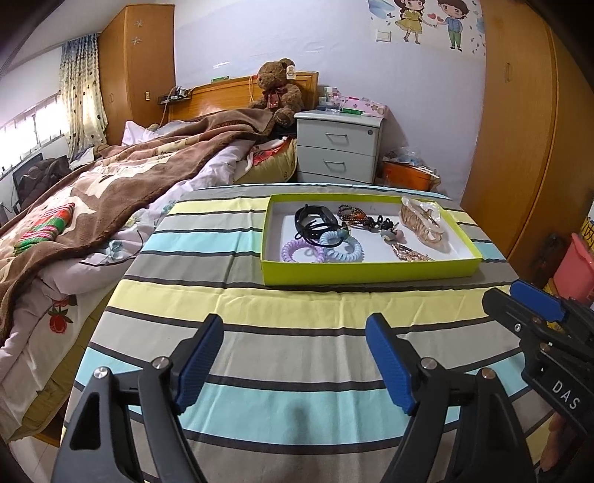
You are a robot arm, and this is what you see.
Input: The striped tablecloth at x=297, y=305 from the teddy bear at x=277, y=91, distance? Use a full sentence.
Output: Going straight from the striped tablecloth at x=297, y=305 to the teddy bear at x=277, y=91 covers 124.4 cm.
Input: Depth reading at the teddy bear at x=277, y=91? Use a full sentence.
Output: Seen from the camera, the teddy bear at x=277, y=91 lies at a depth of 101.7 cm.
Input: Out of the striped tablecloth at x=297, y=305 and the brown blanket at x=149, y=171, which is closer in? Use a full sentence.
Output: The striped tablecloth at x=297, y=305 and the brown blanket at x=149, y=171 differ in depth, and the closer of them is the striped tablecloth.
